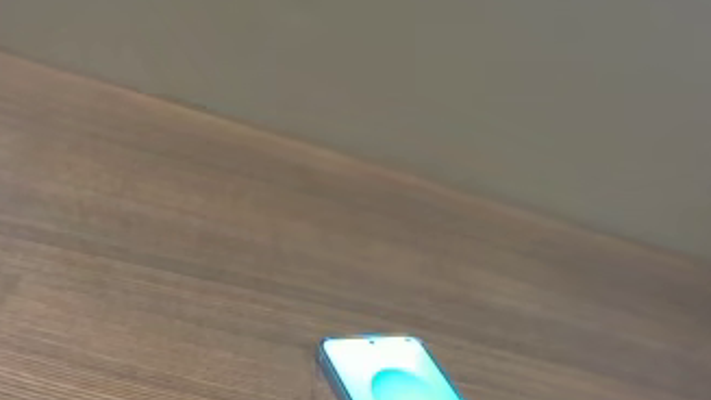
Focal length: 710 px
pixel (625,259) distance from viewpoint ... 67.8 centimeters
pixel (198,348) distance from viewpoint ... 35.9 centimeters
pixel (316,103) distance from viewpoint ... 62.3 centimeters
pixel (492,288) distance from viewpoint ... 53.6 centimeters
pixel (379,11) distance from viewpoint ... 58.8 centimeters
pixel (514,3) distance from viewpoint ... 59.5 centimeters
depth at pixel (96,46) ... 58.0 centimeters
